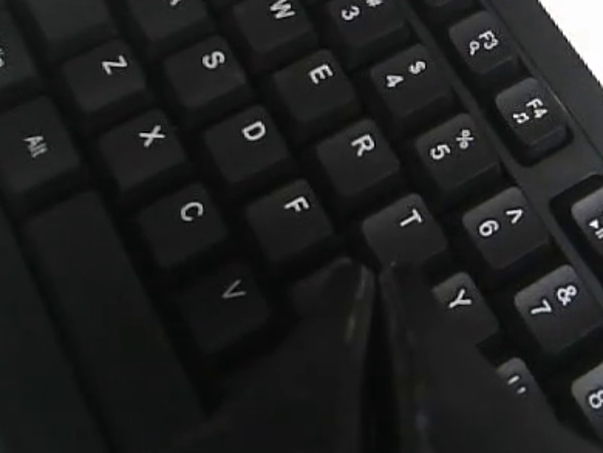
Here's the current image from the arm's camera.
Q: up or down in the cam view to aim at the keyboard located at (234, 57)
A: Up.
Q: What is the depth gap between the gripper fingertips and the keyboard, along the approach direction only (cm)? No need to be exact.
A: 6 cm.
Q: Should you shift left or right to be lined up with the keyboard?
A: Left.
